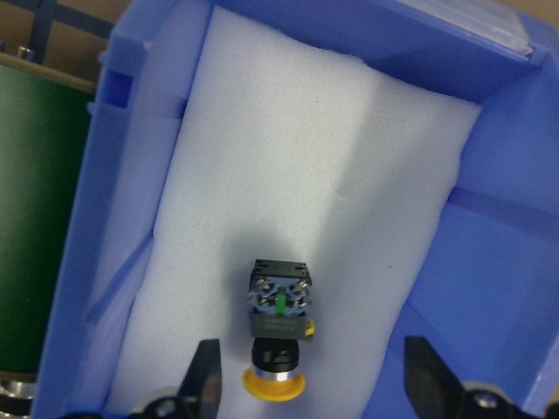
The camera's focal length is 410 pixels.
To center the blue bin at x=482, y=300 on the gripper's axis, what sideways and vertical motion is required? 0.093 meters to the right, 0.005 meters up
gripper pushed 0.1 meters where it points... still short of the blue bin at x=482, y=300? No
